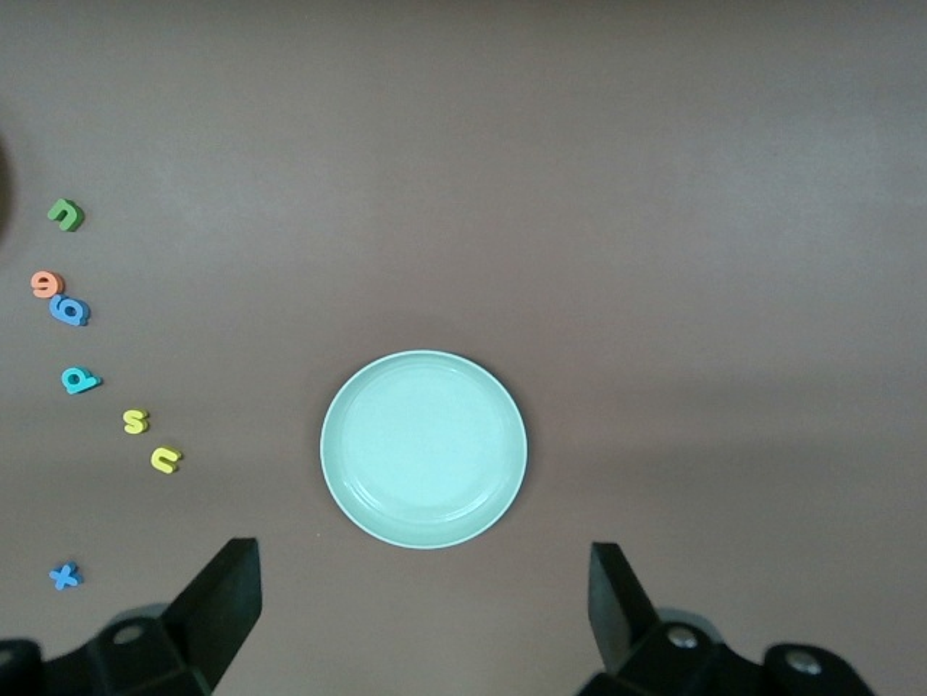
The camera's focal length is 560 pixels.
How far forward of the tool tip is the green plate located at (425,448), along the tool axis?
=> 38.8 centimetres.
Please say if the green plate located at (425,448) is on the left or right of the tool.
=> Left.
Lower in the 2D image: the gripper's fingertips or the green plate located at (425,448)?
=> The gripper's fingertips.
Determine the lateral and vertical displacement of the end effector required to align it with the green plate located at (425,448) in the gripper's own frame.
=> Left by 2.7 centimetres; down by 8.4 centimetres.
